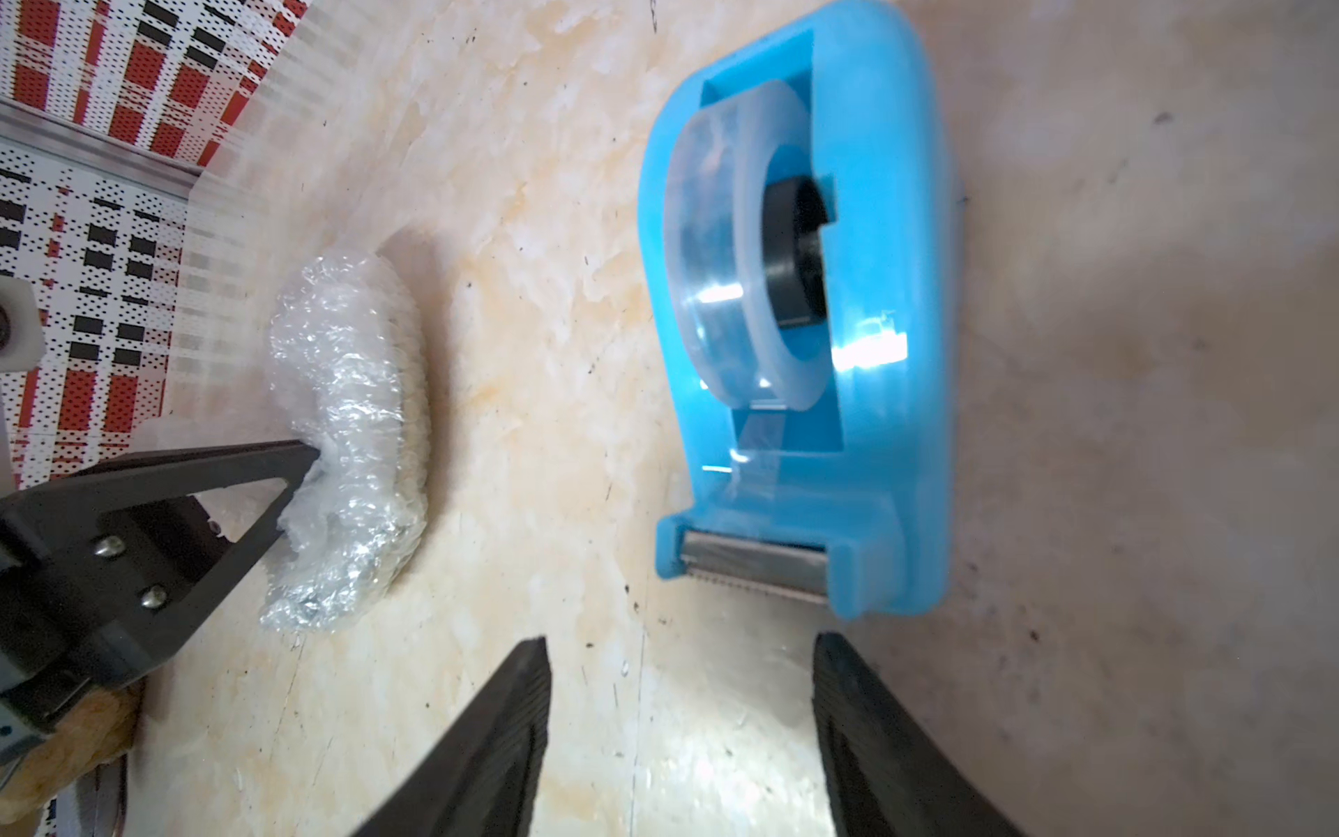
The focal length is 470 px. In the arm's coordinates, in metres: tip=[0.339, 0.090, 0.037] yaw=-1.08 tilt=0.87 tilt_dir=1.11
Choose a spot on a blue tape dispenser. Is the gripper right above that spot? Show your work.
Blue tape dispenser: at (797, 201)
Spot straight below the gripper: (739, 648)
Offset right in the picture ≈ 0.036 m
Offset up in the picture ≈ 0.077 m
Picture right, in the arm's axes = (cos(yaw), sin(yaw)) = (cos(-1.08), sin(-1.08)) = (0.471, -0.882)
Picture up, in the arm's axes = (-sin(yaw), cos(yaw)) = (0.882, 0.471)
Move = offset right * picture right + offset up * picture up = 0.036 * (0.471, -0.882) + 0.077 * (0.882, 0.471) = (0.085, 0.005) m
Goal = tip + move = (0.339, 0.090) + (0.085, 0.005) = (0.424, 0.095) m
Length of the move = sqrt(0.085^2 + 0.005^2) = 0.085 m
Lined up (within 0.02 m)? 0.085 >= 0.02, so no
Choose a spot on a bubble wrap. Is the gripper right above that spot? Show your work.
Bubble wrap: at (346, 338)
Spot straight below the gripper: (739, 648)
Offset right in the picture ≈ -0.150 m
Offset up in the picture ≈ 0.094 m
Picture right, in the arm's axes = (cos(yaw), sin(yaw)) = (cos(-1.08), sin(-1.08)) = (0.471, -0.882)
Picture up, in the arm's axes = (-sin(yaw), cos(yaw)) = (0.882, 0.471)
Move = offset right * picture right + offset up * picture up = -0.150 * (0.471, -0.882) + 0.094 * (0.882, 0.471) = (0.012, 0.177) m
Goal = tip + move = (0.339, 0.090) + (0.012, 0.177) = (0.351, 0.267) m
Length of the move = sqrt(0.012^2 + 0.177^2) = 0.177 m
Lined up (within 0.02 m)? 0.177 >= 0.02, so no
